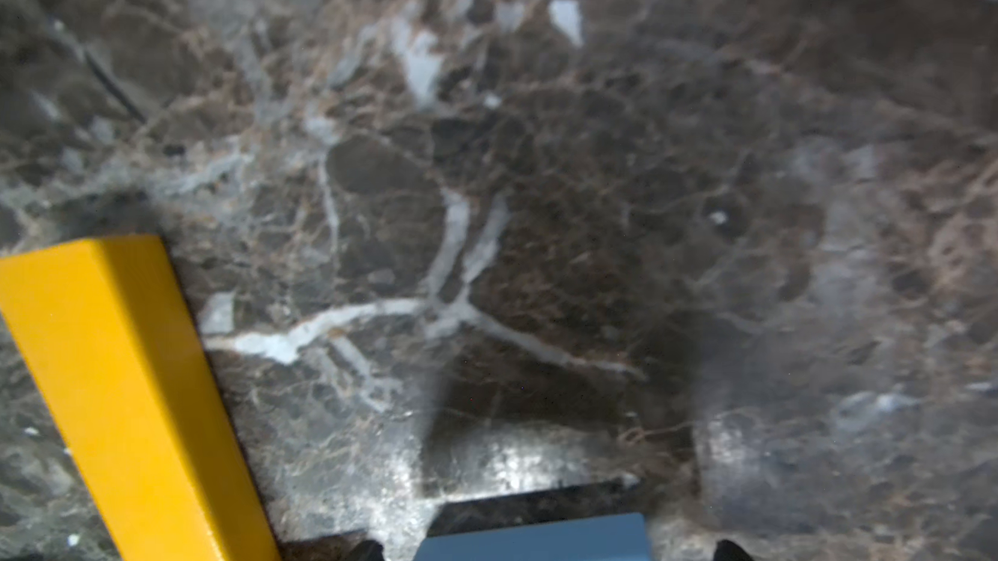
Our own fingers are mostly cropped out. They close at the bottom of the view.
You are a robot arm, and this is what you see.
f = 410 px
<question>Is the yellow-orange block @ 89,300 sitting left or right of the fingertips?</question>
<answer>left</answer>
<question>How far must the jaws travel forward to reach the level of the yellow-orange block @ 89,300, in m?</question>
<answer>0.014 meters</answer>
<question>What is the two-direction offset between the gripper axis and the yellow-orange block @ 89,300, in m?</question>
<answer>left: 0.095 meters, up: 0.054 meters</answer>
